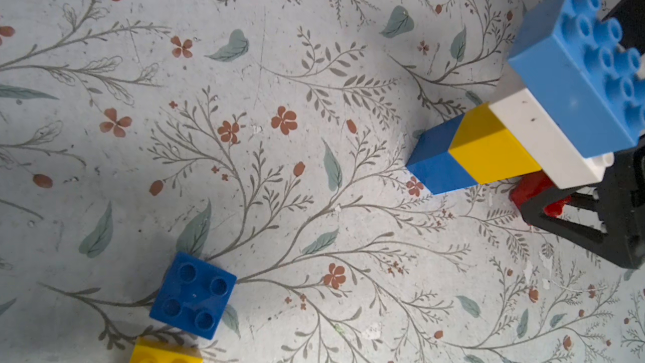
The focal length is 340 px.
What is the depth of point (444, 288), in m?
0.246
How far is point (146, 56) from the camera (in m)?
0.181
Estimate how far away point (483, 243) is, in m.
0.264
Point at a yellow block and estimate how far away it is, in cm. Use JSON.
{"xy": [489, 152], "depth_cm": 18.8}
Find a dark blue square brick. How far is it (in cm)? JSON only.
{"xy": [198, 286], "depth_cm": 16.4}
